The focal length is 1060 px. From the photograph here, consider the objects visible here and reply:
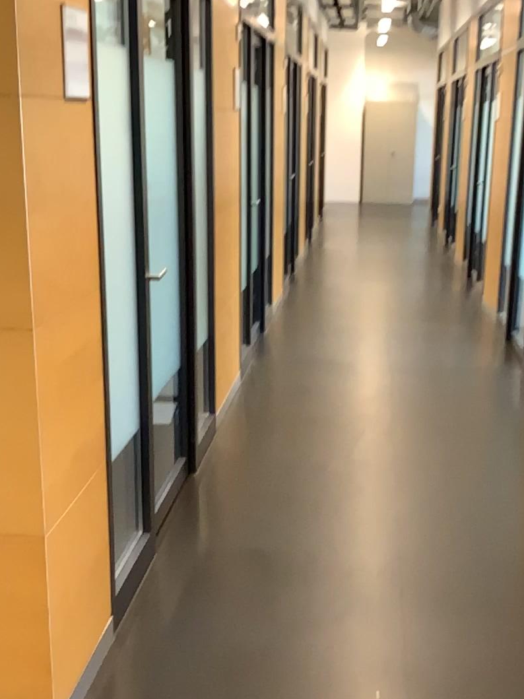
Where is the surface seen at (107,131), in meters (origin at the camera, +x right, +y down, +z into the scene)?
(-0.48, -0.67, 3.36)

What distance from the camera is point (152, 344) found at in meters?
3.77

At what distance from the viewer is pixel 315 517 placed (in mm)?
4131

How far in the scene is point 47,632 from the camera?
8.56ft

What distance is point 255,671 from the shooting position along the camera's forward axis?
303 centimetres

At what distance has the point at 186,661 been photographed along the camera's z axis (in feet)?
10.1

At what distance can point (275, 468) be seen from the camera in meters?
4.65

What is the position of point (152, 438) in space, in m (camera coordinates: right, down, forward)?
(-0.40, 0.32, 3.85)

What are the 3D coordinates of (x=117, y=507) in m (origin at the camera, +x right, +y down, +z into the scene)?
(-0.48, 0.53, 3.55)

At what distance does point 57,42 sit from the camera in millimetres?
2519

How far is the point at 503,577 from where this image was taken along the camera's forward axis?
364 cm

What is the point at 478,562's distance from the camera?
12.3 ft
